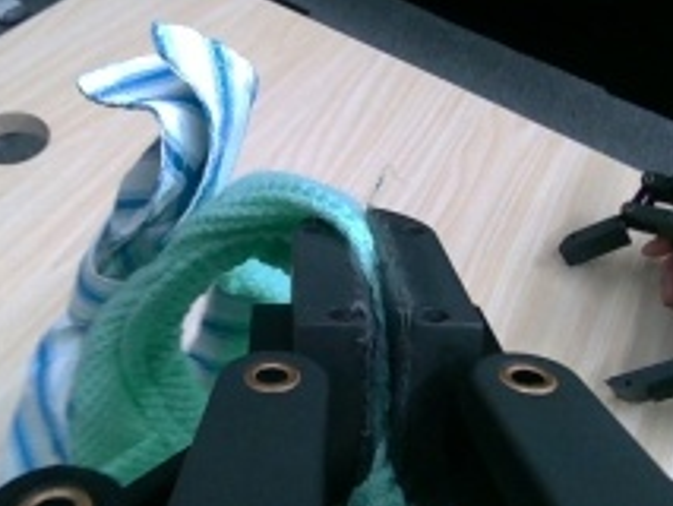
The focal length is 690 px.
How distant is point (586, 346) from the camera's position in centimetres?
40.8

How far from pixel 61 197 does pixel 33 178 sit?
2.4cm

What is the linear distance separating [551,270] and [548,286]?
1.4 centimetres

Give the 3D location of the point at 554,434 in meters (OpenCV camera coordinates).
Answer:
(0.020, 0.017, 0.065)

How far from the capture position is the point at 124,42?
501 millimetres

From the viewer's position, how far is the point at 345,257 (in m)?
0.092

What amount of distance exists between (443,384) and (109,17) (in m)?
0.516

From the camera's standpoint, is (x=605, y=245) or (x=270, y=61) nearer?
(x=605, y=245)

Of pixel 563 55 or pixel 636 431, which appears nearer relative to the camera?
pixel 636 431

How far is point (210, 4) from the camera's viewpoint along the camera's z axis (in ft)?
1.791

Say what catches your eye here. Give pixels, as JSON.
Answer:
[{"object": "green cloth", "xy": [165, 320]}, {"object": "striped cloth", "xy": [159, 147]}]

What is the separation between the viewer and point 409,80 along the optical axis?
526mm

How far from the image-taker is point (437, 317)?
8.1cm

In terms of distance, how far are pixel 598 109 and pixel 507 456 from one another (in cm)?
168.1

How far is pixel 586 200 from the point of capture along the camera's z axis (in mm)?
482

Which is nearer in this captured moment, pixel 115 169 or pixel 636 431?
pixel 636 431

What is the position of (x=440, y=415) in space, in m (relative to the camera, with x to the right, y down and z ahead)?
(0.012, 0.019, 0.081)

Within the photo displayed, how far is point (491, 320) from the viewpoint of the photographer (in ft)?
1.331
